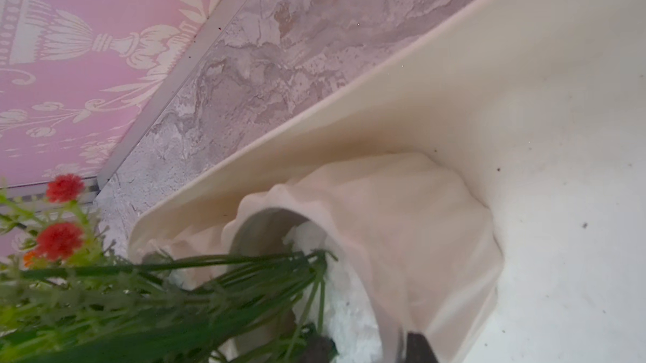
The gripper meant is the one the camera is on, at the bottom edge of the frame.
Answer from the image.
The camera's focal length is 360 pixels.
In the wrist camera image, what side-to-side and up-down translation aligns the tool tip with the storage box at 629,101 (mm)?
90 right, then 46 up
How far forward, along the gripper's axis, is the storage box at 629,101 from the tips of the jaws (mm)? Number only.
56
